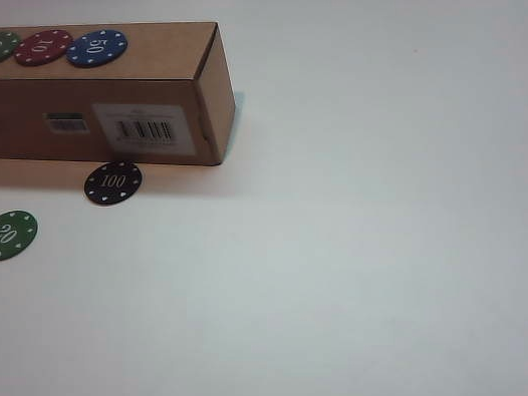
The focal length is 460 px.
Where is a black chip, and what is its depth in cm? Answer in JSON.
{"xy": [113, 180], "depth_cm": 31.5}
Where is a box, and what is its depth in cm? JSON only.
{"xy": [56, 110], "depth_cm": 29.7}
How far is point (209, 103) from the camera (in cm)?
28.4
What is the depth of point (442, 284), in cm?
24.3
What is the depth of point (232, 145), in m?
0.325
